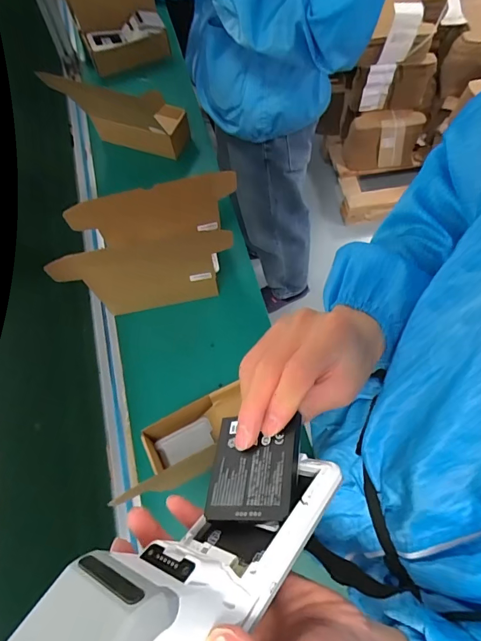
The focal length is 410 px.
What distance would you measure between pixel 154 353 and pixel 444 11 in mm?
1892

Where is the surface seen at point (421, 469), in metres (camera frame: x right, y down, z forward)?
(0.136, 0.112, 0.310)

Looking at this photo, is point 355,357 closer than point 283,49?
Yes

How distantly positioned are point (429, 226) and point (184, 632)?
37.3 centimetres

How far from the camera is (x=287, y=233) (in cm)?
127.8

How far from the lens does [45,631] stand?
196 mm

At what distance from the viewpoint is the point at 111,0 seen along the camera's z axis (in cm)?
118.8

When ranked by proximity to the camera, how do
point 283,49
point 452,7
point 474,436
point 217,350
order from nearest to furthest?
point 474,436 → point 283,49 → point 217,350 → point 452,7

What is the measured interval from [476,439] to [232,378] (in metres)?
0.532

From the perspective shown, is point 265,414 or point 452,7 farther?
point 452,7

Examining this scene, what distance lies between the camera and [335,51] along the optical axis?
0.626 meters

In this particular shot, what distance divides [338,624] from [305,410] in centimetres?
13.1

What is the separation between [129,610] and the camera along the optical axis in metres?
0.174

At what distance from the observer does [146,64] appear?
47.79 inches

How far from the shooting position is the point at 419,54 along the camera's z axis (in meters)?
1.601

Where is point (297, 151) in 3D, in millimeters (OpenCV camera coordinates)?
(137, -403, 984)

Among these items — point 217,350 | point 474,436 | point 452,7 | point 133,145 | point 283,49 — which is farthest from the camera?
point 452,7

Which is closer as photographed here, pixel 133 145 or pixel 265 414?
pixel 265 414

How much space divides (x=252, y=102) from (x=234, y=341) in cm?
47.9

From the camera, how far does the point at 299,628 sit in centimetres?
25.2

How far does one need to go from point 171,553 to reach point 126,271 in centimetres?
51.6

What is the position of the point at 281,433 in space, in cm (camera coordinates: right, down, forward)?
(2.8, 7.7, 28.3)

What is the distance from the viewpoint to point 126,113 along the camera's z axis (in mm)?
939
